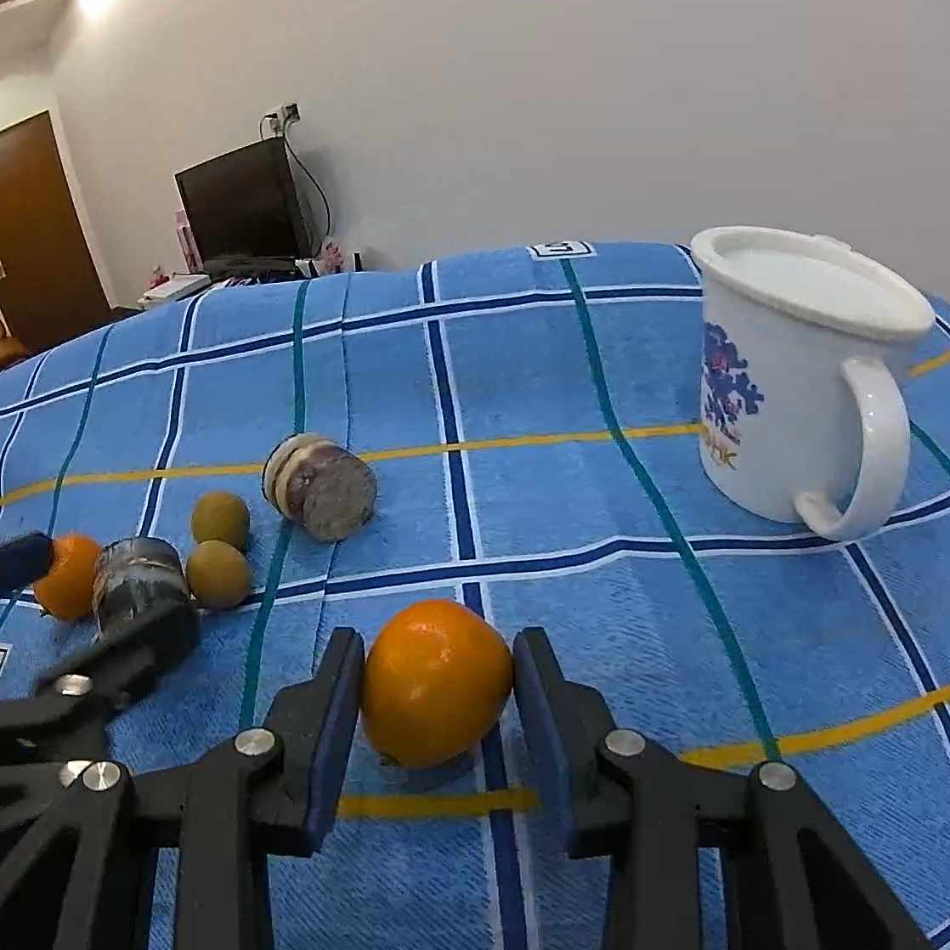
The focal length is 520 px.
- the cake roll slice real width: 4.7 centimeters
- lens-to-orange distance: 10.4 centimeters
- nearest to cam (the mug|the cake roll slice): the mug
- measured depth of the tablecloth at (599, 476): 20.8 centimeters
